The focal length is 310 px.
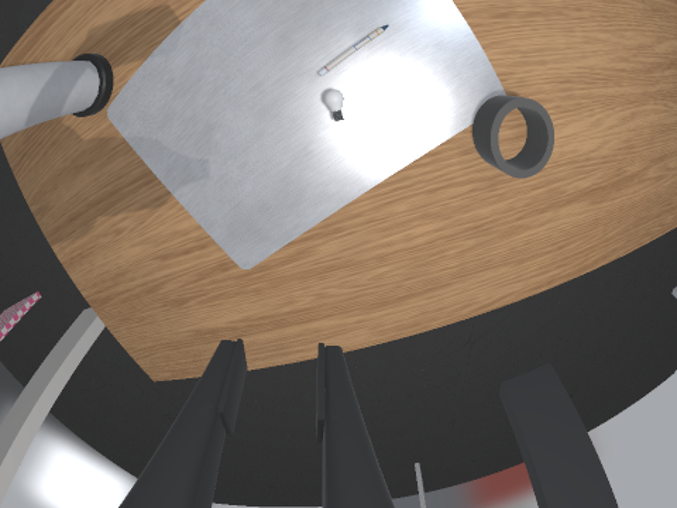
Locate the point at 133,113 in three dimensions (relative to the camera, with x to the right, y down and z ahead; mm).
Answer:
(-261, -183, 305)

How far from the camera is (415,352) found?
161.0 cm

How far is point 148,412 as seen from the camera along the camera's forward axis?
2.00 metres

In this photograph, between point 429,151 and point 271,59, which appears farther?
point 429,151

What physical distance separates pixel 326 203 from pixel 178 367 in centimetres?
46.1

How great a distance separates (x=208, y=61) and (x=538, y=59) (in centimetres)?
41.4

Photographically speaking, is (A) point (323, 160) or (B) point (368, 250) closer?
(A) point (323, 160)

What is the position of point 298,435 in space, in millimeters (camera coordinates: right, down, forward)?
(-287, 1402, 2078)

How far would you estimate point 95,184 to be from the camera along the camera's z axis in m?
0.35

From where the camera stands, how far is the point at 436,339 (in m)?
1.57

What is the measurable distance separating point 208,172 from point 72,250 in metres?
0.32

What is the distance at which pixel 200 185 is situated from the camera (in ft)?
1.19

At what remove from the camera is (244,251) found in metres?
0.41

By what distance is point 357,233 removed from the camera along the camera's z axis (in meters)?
0.41

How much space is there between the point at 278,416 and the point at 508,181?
209.8 cm

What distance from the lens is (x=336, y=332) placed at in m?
0.49

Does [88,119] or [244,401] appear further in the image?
[244,401]
